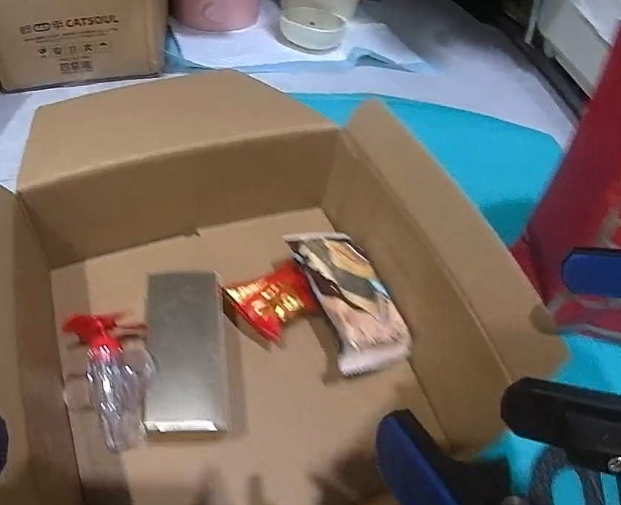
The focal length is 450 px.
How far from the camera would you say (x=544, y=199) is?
339 mm

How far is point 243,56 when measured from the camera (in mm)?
559

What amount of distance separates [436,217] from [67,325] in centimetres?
22.6

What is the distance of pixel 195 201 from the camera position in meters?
0.32

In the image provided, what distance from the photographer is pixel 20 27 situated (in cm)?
38.5

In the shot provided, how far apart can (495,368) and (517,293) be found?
4.1 centimetres

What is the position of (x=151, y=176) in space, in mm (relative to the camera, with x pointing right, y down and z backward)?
(-103, -52, -280)

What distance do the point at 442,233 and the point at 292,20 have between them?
0.50 meters

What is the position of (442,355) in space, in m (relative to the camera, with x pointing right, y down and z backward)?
(0.086, 0.062, -0.270)

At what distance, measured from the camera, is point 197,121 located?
1.035 ft

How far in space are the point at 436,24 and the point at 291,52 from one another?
39.3 cm

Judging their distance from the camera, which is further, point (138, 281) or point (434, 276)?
point (138, 281)

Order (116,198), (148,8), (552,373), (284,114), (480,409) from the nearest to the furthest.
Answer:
(552,373) < (480,409) < (116,198) < (284,114) < (148,8)

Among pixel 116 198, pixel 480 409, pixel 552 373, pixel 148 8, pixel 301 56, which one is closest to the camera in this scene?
pixel 552 373

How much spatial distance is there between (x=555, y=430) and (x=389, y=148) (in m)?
0.22

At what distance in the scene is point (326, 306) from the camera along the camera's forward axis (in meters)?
0.28

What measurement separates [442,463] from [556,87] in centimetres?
85.3

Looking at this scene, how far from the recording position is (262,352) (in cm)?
28.7

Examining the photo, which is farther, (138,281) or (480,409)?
(138,281)

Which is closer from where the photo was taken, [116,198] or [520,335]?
[520,335]

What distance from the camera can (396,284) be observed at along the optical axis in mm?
305

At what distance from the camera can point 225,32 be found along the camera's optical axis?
0.60 m

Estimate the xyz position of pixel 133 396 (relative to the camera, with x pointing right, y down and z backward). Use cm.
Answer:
(-9.2, 7.7, -21.7)
